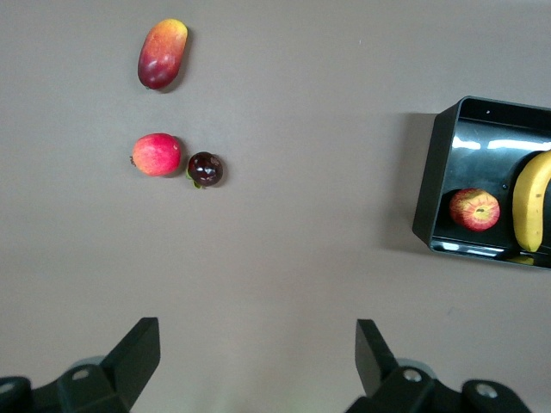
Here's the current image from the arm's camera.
Q: Estimate the camera's range to the box located at (x=436, y=181).
A: The box located at (x=436, y=181) has a depth from the camera of 53.5 centimeters.
Q: Estimate the camera's range to the banana located at (x=532, y=197).
A: The banana located at (x=532, y=197) has a depth from the camera of 56.6 centimeters.
Q: Estimate the camera's range to the apple located at (x=474, y=210).
A: The apple located at (x=474, y=210) has a depth from the camera of 54.7 centimeters.
Q: Estimate the camera's range to the point at (x=252, y=353).
A: The point at (x=252, y=353) has a depth from the camera of 66.4 centimeters.
Q: Estimate the camera's range to the point at (x=406, y=55).
A: The point at (x=406, y=55) has a depth from the camera of 58.1 centimeters.
